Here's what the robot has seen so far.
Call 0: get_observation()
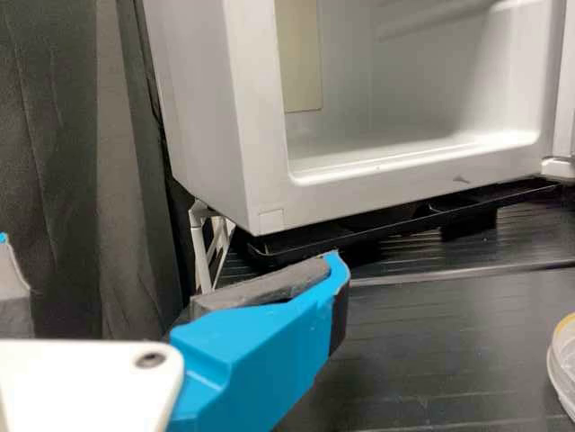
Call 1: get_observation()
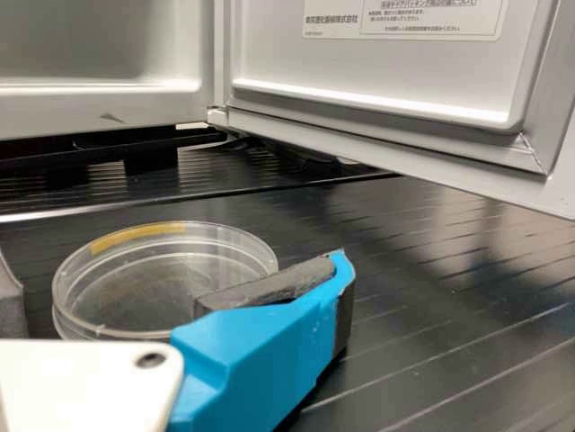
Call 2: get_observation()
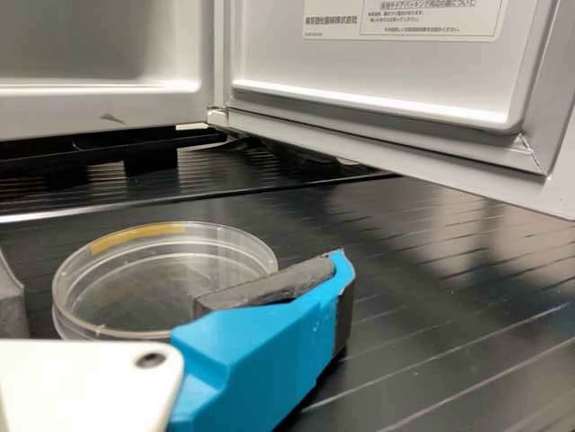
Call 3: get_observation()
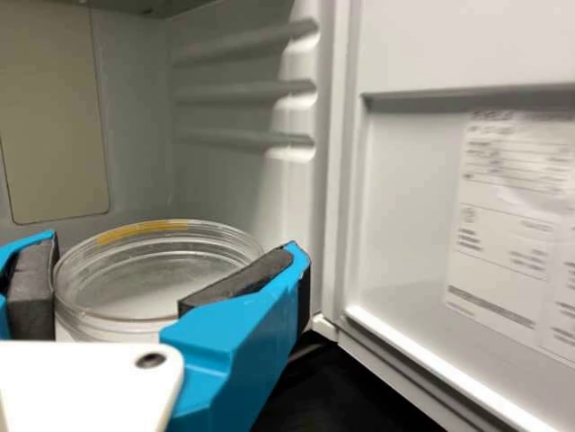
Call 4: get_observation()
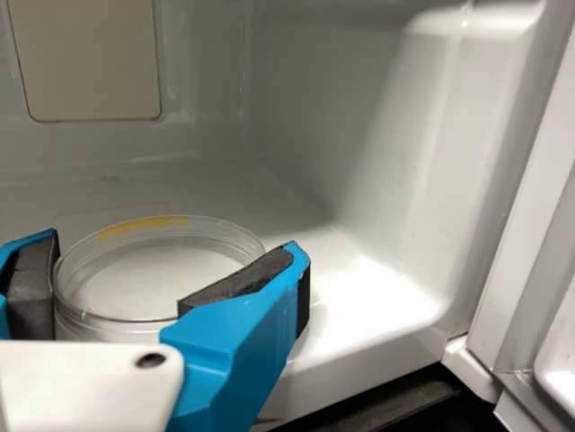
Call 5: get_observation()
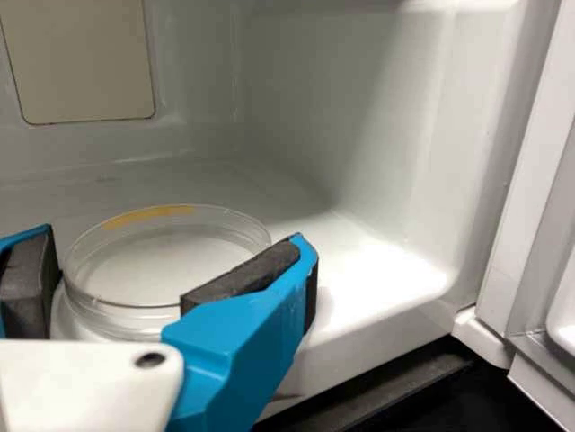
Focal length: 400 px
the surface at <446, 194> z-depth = 20.2 cm
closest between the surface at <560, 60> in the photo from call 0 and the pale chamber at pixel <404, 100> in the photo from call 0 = The surface at <560, 60> in the photo from call 0
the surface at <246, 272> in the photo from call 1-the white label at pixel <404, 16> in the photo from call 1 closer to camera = The surface at <246, 272> in the photo from call 1
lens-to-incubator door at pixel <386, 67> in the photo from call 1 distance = 27.6 cm
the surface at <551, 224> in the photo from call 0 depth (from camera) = 38.1 cm
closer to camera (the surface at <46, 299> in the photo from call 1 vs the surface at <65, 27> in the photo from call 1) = The surface at <46, 299> in the photo from call 1
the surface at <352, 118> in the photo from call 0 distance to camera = 61.7 cm
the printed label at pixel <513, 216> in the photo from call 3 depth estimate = 21.6 cm
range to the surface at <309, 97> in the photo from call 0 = 58.6 cm
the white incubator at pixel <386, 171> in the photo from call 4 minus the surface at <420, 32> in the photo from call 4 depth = 3.4 cm
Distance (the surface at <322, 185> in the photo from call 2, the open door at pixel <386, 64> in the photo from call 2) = 14.9 cm
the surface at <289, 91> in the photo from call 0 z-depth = 57.4 cm
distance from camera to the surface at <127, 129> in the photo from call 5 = 36.3 cm
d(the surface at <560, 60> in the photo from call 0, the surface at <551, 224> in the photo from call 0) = 15.2 cm
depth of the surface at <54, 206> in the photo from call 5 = 28.3 cm
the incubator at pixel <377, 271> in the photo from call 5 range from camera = 22.0 cm
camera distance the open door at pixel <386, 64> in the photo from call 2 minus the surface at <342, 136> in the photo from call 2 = -4.5 cm
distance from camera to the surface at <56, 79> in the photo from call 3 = 44.7 cm
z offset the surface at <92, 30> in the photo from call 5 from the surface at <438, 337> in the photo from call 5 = 9.4 cm
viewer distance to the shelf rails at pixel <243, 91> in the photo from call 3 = 42.1 cm
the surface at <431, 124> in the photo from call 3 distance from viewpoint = 25.4 cm
